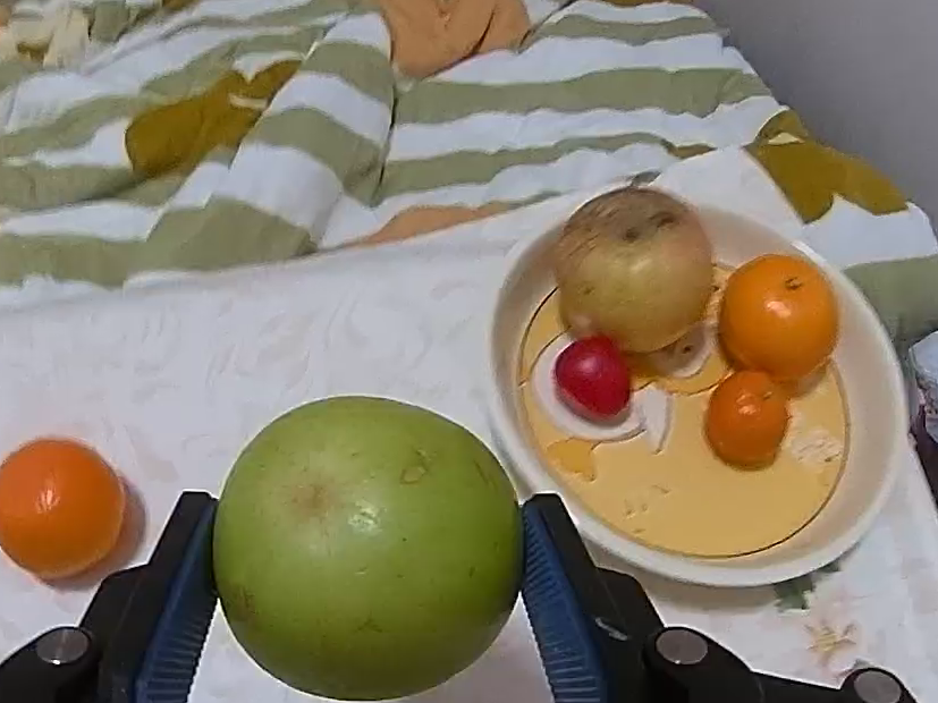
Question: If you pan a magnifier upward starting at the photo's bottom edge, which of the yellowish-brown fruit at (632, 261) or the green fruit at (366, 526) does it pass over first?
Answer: The green fruit.

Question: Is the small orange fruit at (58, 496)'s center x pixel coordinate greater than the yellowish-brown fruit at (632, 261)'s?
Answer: No.

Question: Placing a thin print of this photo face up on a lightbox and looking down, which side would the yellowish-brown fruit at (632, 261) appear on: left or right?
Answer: Right.

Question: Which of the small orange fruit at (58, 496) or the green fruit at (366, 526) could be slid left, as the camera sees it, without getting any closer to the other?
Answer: The small orange fruit.

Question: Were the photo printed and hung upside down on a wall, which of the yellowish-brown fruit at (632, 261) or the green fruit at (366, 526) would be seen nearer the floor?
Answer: The yellowish-brown fruit.

